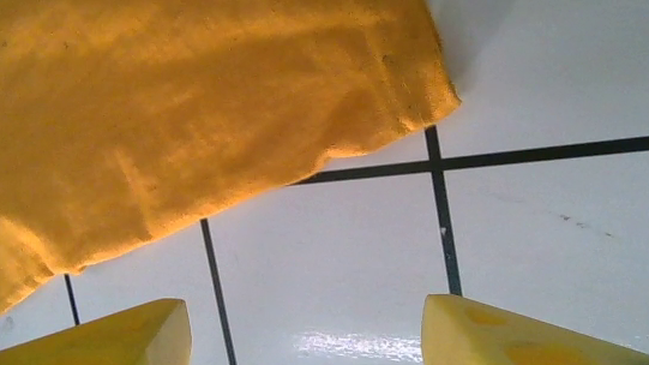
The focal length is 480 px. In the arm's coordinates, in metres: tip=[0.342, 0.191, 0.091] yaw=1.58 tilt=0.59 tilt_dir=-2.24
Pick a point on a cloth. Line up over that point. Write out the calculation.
Cloth: pixel (155, 36)
Spot straight below the gripper: (408, 223)
Gap right in the picture: about -0.102 m
Gap up in the picture: about 0.070 m
Picture right, in the arm's axes = (cos(yaw), sin(yaw)) = (cos(1.58), sin(1.58)) = (-0.009, 1.000)
Picture up, in the arm's axes = (-sin(yaw), cos(yaw)) = (-1.000, -0.009)
Move = gap right * picture right + gap up * picture up = -0.102 * (-0.009, 1.000) + 0.070 * (-1.000, -0.009) = (-0.069, -0.103) m
Target = tip + move = (0.342, 0.191) + (-0.069, -0.103) = (0.273, 0.088) m
Length of the move = sqrt((-0.069)^2 + (-0.103)^2) = 0.124 m
Lined up before moving (within 0.02 m)? 0.124 >= 0.02, so no
